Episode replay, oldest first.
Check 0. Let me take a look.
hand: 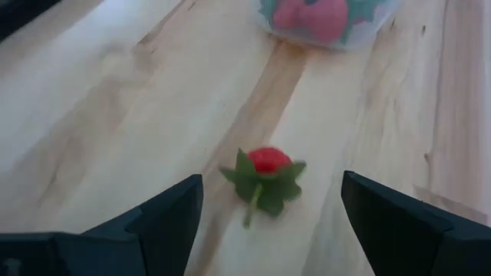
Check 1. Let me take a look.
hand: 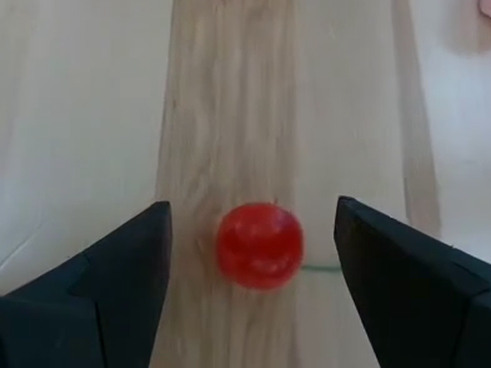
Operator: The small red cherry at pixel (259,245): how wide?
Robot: 2.4 centimetres
